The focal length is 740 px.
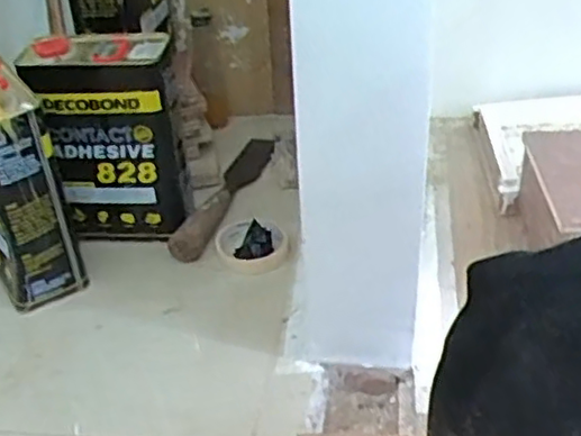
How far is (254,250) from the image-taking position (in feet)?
2.993

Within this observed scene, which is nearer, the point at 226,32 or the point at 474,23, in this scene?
the point at 474,23

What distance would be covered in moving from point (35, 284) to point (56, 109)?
0.670 ft

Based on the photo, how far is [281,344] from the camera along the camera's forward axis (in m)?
0.795

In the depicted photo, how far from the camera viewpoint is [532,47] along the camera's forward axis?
106.4cm

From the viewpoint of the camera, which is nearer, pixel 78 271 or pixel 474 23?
pixel 78 271

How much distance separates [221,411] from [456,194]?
1.606 feet

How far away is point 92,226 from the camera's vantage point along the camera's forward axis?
0.947 meters

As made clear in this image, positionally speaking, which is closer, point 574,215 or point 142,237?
point 574,215

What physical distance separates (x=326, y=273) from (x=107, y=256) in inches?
14.41

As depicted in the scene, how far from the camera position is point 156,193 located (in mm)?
914

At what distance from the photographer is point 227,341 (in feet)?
2.630

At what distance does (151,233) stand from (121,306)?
120mm

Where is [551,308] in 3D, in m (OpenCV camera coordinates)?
(0.064, 0.022, 0.182)

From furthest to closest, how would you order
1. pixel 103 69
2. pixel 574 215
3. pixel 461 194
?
pixel 461 194, pixel 103 69, pixel 574 215

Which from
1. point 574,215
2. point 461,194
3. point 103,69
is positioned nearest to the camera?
point 574,215

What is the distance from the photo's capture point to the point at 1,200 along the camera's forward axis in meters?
0.765

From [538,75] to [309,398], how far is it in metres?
0.660

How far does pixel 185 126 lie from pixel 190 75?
0.371ft

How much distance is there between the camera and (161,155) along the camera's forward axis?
90.2 centimetres

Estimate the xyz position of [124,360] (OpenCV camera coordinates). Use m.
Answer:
(-0.177, 0.151, 0.786)

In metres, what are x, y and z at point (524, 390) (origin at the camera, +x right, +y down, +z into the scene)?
(0.056, 0.041, 0.176)

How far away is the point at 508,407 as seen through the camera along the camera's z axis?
0.179 m
